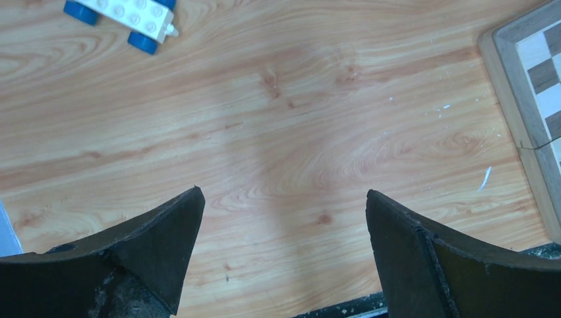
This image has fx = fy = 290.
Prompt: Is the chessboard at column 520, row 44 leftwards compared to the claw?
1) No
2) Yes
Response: 1

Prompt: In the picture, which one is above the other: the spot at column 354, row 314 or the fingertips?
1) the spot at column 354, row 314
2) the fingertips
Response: 2

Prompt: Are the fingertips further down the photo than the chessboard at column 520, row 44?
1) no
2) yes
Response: 2

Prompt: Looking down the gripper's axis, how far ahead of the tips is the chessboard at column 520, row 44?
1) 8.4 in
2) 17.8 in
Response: 1

